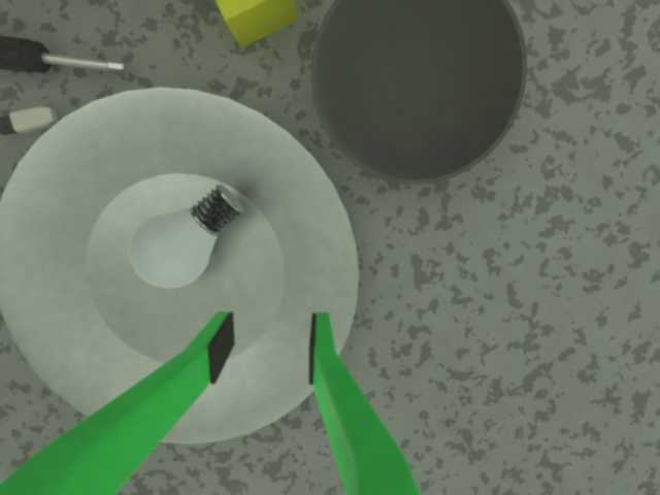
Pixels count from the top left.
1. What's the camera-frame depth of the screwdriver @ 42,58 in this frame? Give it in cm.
Approximately 25.4 centimeters.
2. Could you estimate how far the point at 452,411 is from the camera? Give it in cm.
Its depth is about 31.4 centimeters.
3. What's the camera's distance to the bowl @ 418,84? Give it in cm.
That's 26.8 centimeters.
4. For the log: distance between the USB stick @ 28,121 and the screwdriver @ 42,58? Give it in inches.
I'd say 1.8 inches.
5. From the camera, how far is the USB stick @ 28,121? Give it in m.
0.266 meters, roughly.
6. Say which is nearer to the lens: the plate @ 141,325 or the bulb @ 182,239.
That's the bulb.
